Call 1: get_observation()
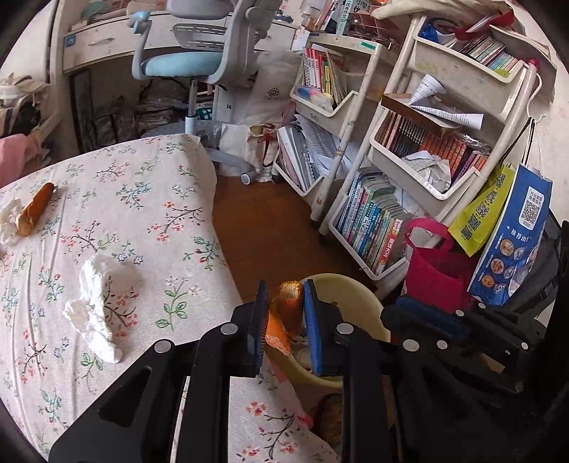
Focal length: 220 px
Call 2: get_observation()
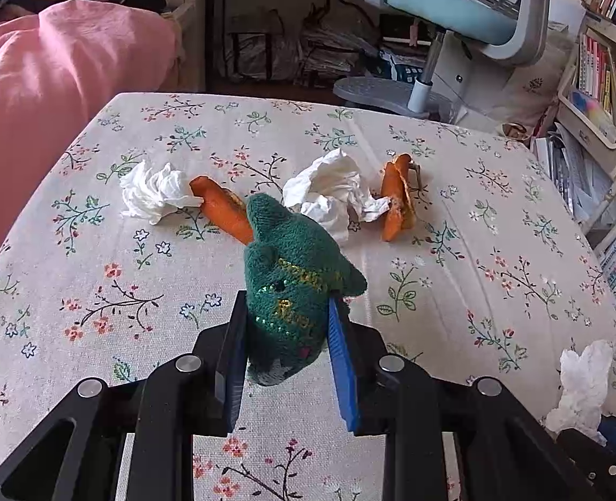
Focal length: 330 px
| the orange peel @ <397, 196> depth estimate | 21 cm. |
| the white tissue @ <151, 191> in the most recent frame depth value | 18 cm. |
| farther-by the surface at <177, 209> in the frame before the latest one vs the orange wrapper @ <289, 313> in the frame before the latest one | 9 cm. |
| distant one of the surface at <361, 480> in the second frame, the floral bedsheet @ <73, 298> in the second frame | The floral bedsheet @ <73, 298> in the second frame. |
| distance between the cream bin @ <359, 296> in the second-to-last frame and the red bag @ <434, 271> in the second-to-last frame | 18 cm. |
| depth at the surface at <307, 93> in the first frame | 62 cm. |
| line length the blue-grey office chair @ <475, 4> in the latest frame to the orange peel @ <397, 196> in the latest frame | 59 cm. |
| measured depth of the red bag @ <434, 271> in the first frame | 38 cm. |
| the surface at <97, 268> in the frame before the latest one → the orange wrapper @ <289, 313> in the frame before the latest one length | 16 cm. |
